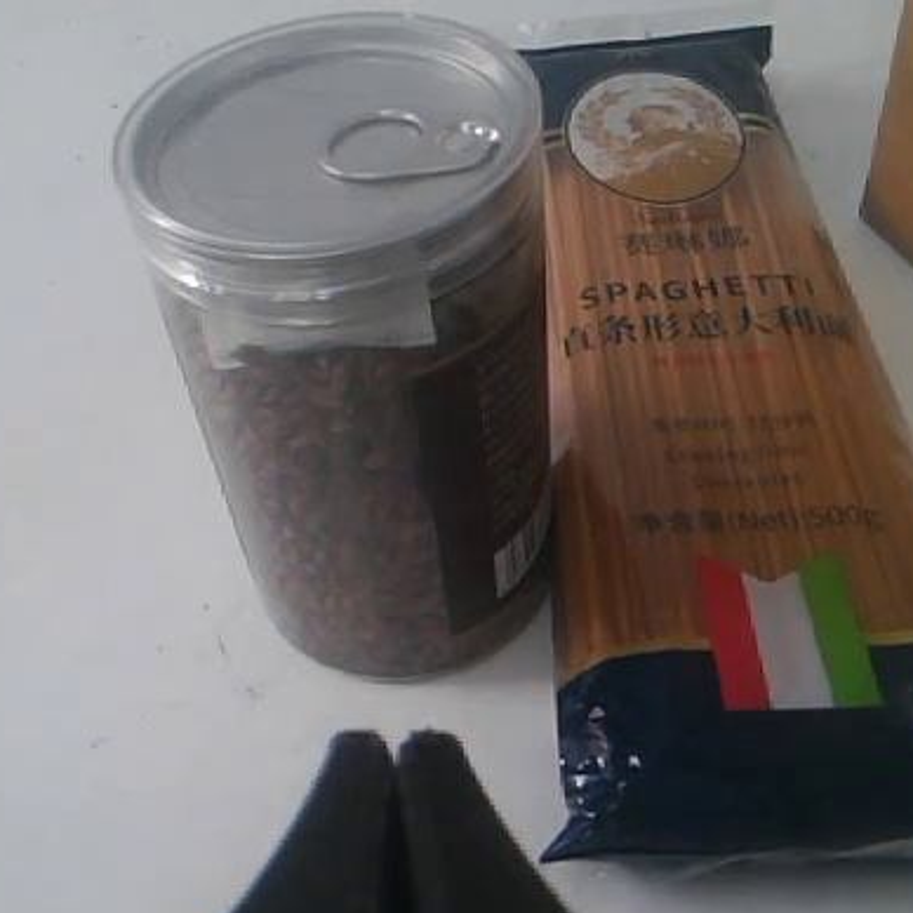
To point right at the unpacked dark jar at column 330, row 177, I need to shift 10 mm to the left and 56 mm up.
From the fingertips, the distance to the long spaghetti packet comes to 128 mm.
The gripper's remaining advance to be level with the unpacked dark jar is 98 mm.
